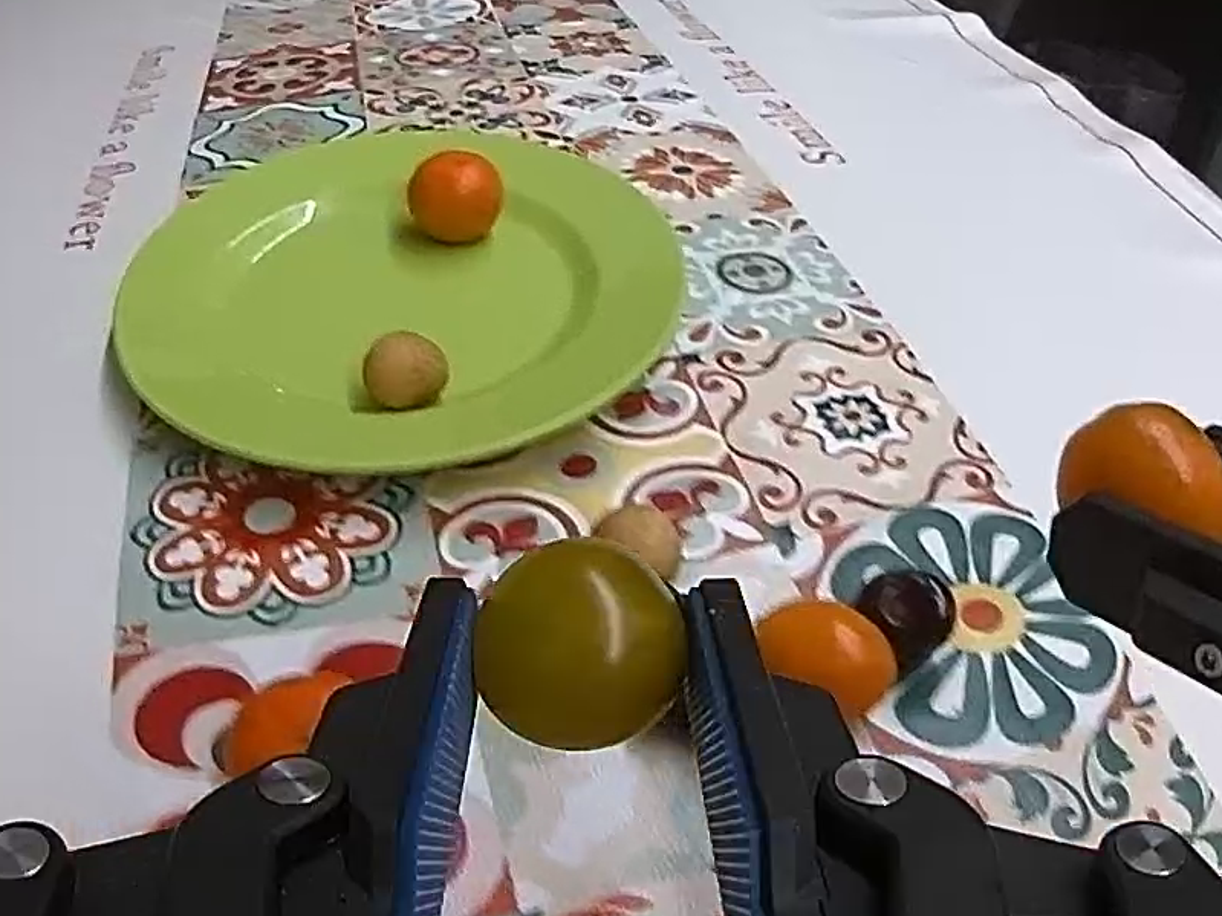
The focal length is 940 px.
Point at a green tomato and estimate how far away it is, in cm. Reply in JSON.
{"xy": [577, 641], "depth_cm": 11.0}
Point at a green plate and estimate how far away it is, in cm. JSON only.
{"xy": [254, 303], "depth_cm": 35.6}
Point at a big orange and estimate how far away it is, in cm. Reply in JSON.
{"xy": [1146, 456], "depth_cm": 13.3}
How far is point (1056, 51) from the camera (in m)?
2.036
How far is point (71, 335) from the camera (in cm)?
34.8
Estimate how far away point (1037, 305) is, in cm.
38.4
